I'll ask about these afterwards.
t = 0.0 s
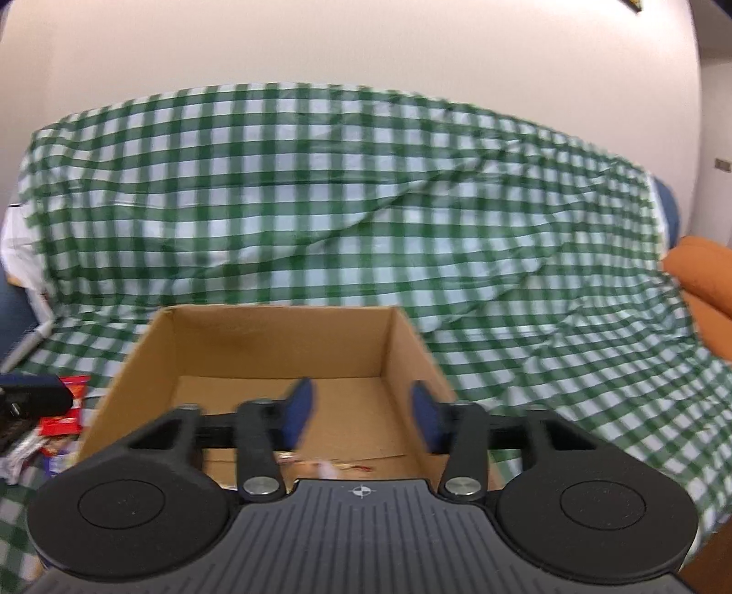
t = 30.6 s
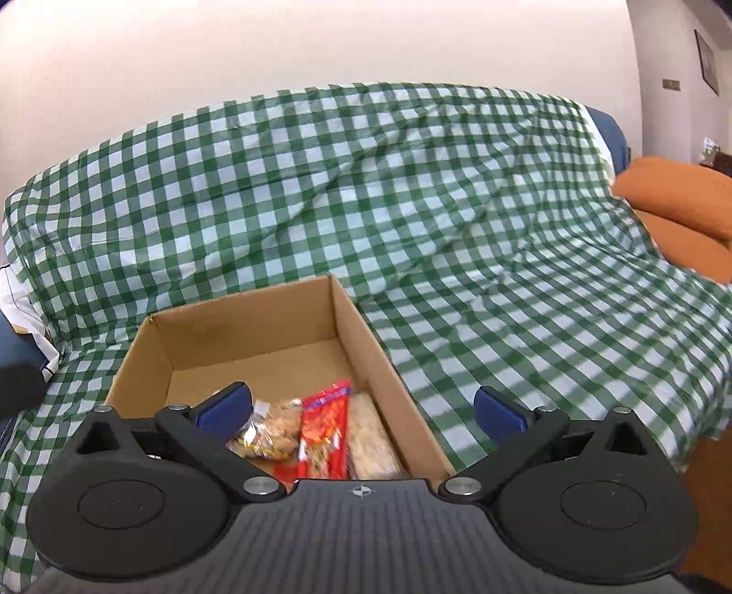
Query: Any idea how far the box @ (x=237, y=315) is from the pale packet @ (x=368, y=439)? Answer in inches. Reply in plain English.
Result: Measured point to point, the box @ (x=237, y=315) and the pale packet @ (x=368, y=439) are 10.3 inches apart.
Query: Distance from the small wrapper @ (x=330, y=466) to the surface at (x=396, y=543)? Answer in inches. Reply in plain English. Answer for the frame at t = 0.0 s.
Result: The Euclidean distance from the surface at (x=396, y=543) to the small wrapper @ (x=330, y=466) measures 11.5 inches.
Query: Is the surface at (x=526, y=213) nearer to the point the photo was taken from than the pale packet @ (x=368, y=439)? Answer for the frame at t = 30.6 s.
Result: No.
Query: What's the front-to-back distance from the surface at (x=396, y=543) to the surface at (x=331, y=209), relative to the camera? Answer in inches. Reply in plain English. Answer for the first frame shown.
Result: The difference in camera distance, the surface at (x=331, y=209) minus the surface at (x=396, y=543), is 21.8 inches.
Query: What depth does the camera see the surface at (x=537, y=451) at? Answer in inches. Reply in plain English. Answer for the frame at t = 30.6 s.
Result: The distance from the camera to the surface at (x=537, y=451) is 2.6 inches.
